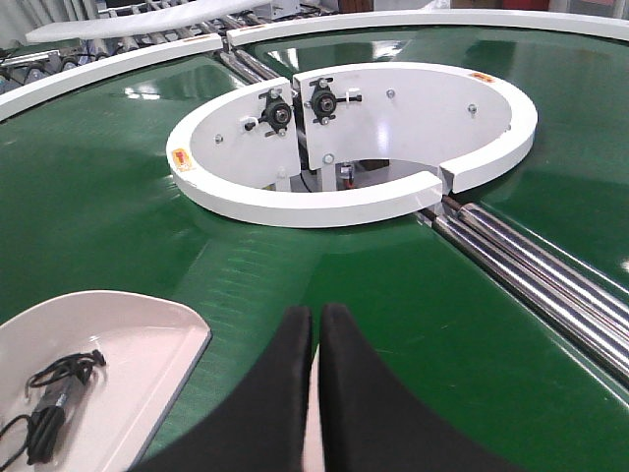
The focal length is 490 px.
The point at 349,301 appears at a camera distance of 53.9cm.
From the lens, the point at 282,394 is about 8.0cm away.
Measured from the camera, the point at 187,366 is 48.2cm away.
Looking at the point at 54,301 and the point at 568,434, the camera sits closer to the point at 568,434.
